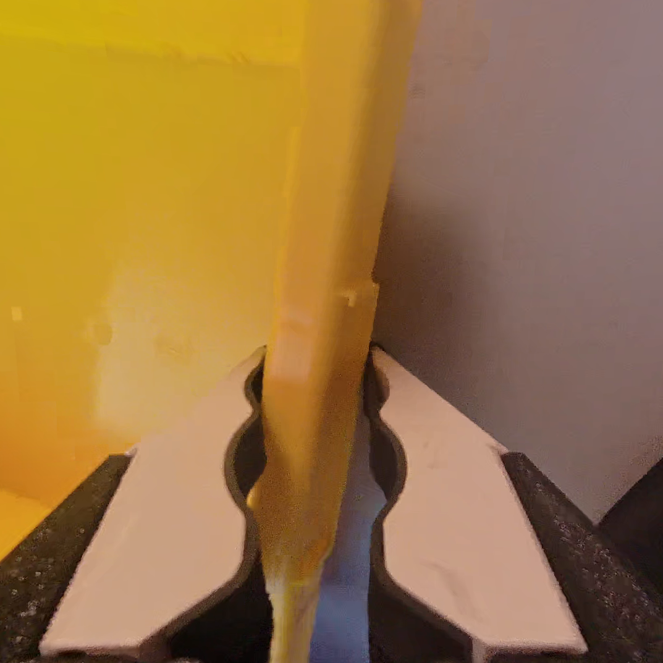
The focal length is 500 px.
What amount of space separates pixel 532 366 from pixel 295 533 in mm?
83

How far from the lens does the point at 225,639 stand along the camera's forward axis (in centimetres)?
6.4

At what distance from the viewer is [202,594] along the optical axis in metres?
0.06

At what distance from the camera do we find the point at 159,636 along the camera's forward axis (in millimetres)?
58

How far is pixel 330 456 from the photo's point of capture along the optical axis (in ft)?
0.41

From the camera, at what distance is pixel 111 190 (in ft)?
0.58

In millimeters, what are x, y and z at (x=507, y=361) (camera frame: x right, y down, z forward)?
(52, 10, 147)

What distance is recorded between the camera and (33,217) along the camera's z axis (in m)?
0.19

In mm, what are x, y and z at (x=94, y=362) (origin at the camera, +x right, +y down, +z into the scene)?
(-92, 14, 192)

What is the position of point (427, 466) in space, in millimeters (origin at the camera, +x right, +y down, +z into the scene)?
(18, 26, 90)

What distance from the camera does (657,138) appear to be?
129mm

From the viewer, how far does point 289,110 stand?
0.15m

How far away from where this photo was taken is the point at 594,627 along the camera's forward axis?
0.199 ft
